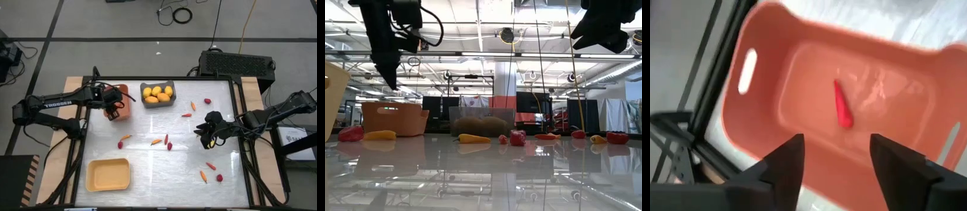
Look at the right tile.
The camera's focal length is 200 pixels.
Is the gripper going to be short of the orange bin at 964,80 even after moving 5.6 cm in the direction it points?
no
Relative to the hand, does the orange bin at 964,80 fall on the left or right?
right
